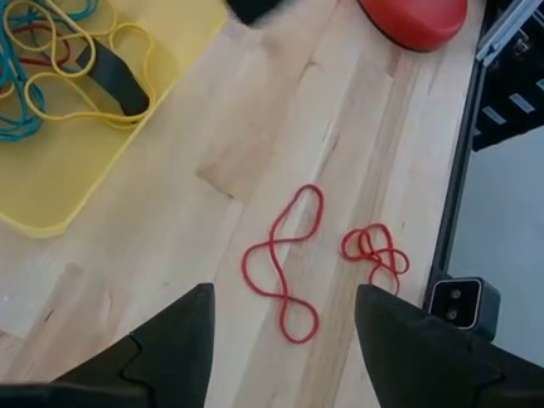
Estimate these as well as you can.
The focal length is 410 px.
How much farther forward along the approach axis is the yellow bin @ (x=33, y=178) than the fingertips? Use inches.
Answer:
5.9
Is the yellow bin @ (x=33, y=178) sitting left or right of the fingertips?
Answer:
left
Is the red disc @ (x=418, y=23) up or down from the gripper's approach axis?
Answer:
up
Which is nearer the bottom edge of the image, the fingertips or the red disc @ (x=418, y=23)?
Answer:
the fingertips
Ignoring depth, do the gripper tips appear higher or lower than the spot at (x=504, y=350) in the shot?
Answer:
higher
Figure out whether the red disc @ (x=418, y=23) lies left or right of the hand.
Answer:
right
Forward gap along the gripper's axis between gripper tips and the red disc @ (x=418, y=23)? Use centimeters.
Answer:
36.3
